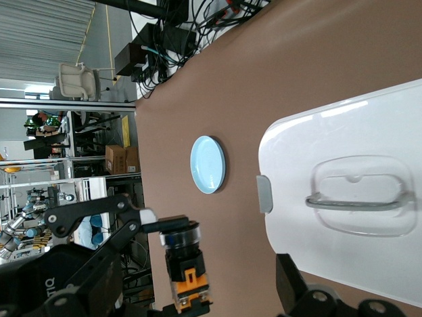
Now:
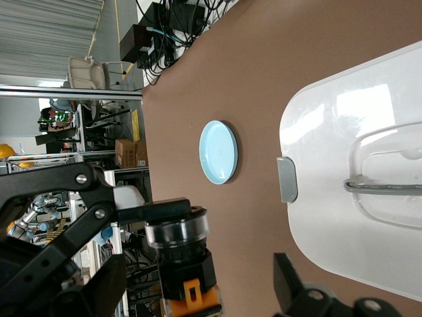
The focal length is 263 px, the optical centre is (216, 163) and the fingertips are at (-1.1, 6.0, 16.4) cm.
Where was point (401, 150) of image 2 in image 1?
[346, 175]
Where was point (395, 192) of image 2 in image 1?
[341, 208]
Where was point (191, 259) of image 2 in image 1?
[189, 256]
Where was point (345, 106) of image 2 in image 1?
[308, 138]
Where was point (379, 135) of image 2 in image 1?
[332, 162]
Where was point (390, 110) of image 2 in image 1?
[339, 144]
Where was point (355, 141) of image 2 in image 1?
[315, 166]
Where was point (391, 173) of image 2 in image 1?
[339, 192]
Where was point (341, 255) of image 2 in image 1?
[304, 254]
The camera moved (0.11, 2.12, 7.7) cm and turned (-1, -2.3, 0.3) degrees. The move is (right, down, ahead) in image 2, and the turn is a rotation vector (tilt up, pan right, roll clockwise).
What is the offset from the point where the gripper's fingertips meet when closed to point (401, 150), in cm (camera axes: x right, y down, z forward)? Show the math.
Same point in image 1: (346, 175)
Lens distortion: small
With the camera's turn undone = (346, 175) rotated by (1, 2.3, -0.3) degrees = (359, 170)
Parallax in x = 359 − 401 = -42 px
Pixels from centre = 359 − 216 = 143 px
Depth = (focal length × move right − pixels from centre × move ahead) / parallax = (263 × 0.11 − 143 × 7.7) / (-42) = (28.93 − 1101.1) / (-42) = -1072.17 / (-42) = 25.5 cm
Right of the camera ≈ 18.2 cm
Down from the camera ≈ -1.3 cm
From the fingertips = (right, down, depth) − fingertips = (18.2, -1.3, 25.5) − (-1.1, 6.0, 16.4) = (19.3, -7.3, 9.1) cm
Would the fingertips close on that exact spot? no
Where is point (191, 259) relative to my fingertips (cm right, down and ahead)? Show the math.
Same point in image 1: (189, 256)
Lens distortion: small
With the camera's turn undone = (189, 256) rotated by (1, 2.3, -0.3) degrees = (200, 251)
Parallax in x = 200 − 191 = 9 px, too small to triangulate
Depth ≈ 13.5 cm
Right of the camera = (x − centre x) × depth / focal length = (191 − 216) × 13.5 / 263 = -1.3 cm
Down from the camera = (y − centre y) × depth / focal length = (259 − 163) × 13.5 / 263 = 4.9 cm
From the fingertips = (right, down, depth) − fingertips = (-1.3, 4.9, 13.5) − (-1.1, 6.0, 16.4) = (-0.2, -1.1, -2.9) cm
Would the fingertips close on that exact spot? maybe
